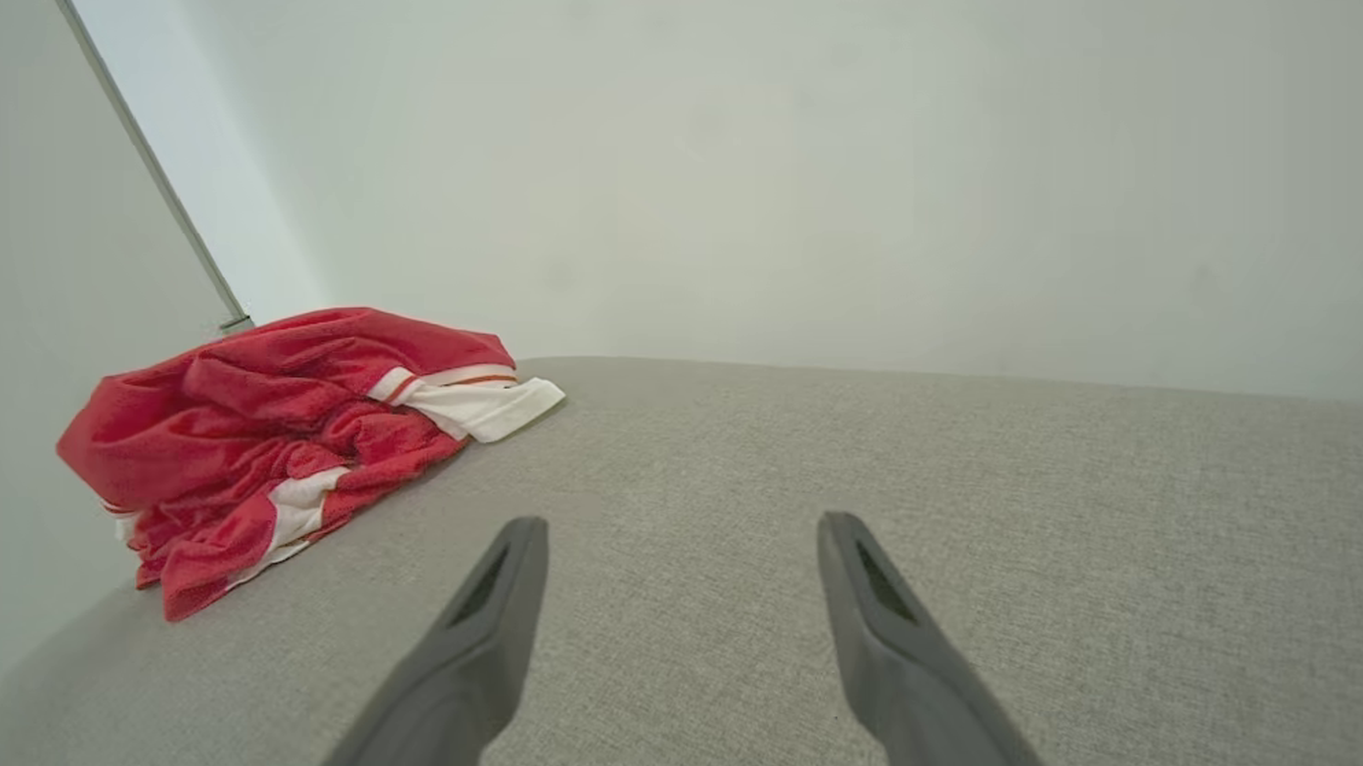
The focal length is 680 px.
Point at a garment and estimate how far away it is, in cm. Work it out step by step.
Location: (280, 438)
Edge pixels: (256, 327), (360, 512)
Size in the image = √((360 − 256)² + (512 − 327)²) = 212 px
Physical size ≈ 11.4 cm
Distance = focal length × physical size ÷ size in the image = 680 × 11.4 ÷ 212 = 36.6 cm
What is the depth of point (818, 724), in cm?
19.5
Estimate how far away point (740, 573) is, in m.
0.257
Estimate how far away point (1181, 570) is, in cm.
21.2
